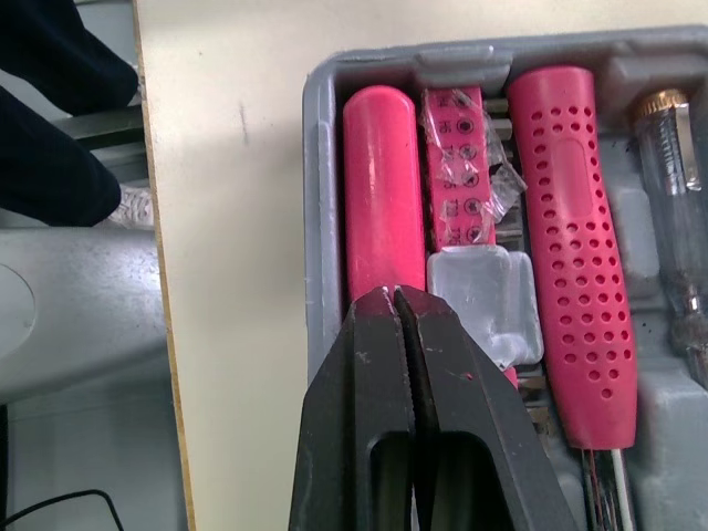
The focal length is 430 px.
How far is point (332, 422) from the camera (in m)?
0.060
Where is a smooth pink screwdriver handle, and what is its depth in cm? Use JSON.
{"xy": [382, 211], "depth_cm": 10.5}
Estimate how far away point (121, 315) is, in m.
0.243
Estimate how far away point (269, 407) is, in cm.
12.3
